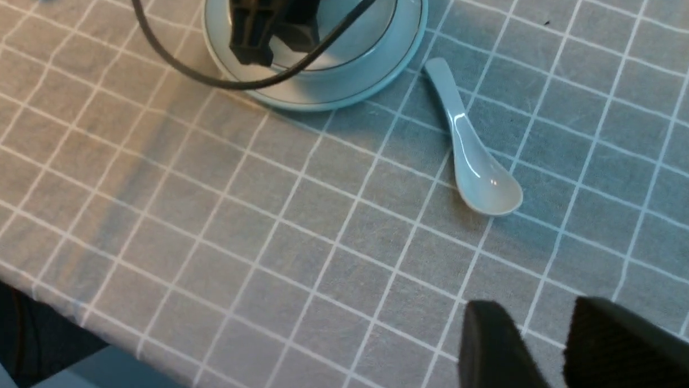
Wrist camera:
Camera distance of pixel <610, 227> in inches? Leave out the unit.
14.5
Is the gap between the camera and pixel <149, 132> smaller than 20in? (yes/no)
yes
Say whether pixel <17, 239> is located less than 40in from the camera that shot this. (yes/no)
yes
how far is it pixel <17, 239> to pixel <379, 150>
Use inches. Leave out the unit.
11.2
